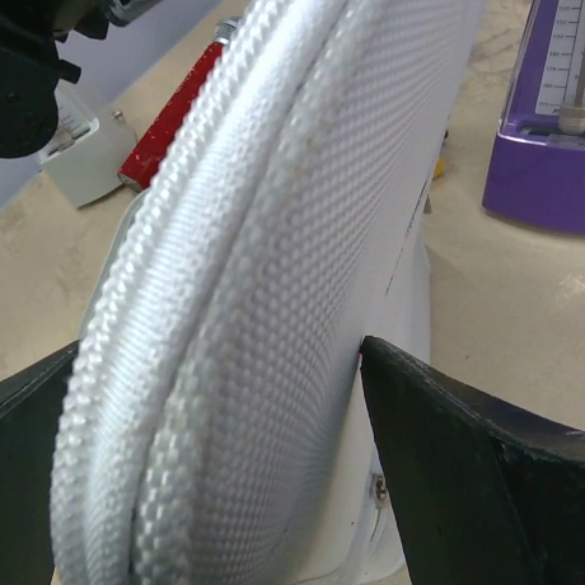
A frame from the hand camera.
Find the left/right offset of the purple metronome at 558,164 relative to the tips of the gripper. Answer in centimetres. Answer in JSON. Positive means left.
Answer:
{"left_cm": -19.4}
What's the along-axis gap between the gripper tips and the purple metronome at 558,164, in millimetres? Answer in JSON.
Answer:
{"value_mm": 161}
